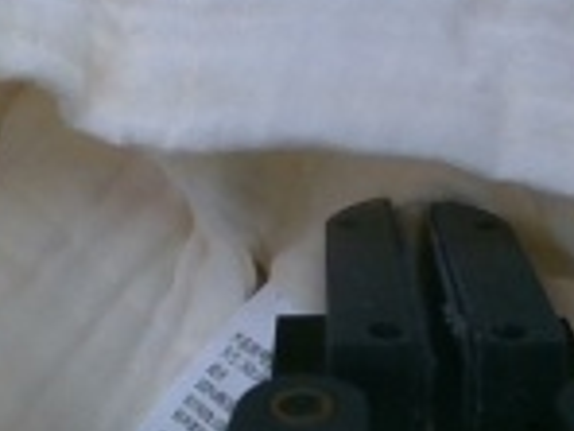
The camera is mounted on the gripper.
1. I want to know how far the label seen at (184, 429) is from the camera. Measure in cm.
Approximately 9 cm.
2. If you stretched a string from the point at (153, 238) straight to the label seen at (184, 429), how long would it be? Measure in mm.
About 24 mm.
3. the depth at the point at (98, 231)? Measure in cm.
11 cm from the camera.
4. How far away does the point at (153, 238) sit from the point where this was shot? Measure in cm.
It's roughly 10 cm from the lens.
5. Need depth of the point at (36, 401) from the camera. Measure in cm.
The point at (36, 401) sits about 10 cm away.
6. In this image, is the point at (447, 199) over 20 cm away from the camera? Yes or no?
no
